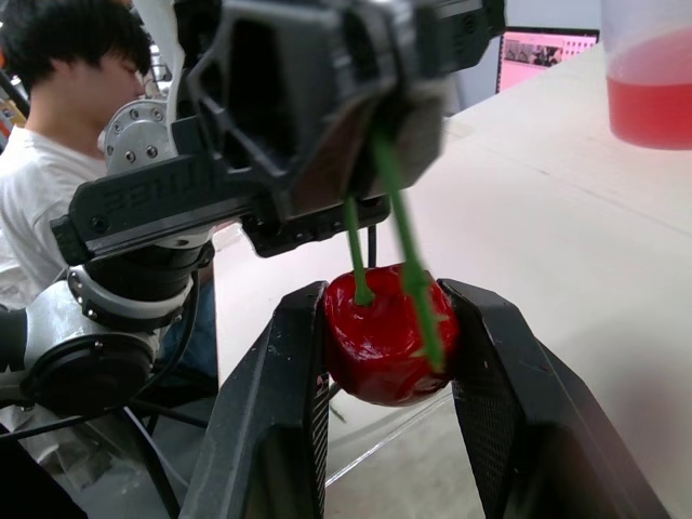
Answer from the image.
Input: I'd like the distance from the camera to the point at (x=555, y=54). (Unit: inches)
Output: 32.9
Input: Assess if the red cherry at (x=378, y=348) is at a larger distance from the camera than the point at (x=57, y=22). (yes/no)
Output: no
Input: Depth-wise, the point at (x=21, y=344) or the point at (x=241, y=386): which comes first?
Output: point at (x=241, y=386)
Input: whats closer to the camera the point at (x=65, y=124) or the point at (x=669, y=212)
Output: point at (x=669, y=212)
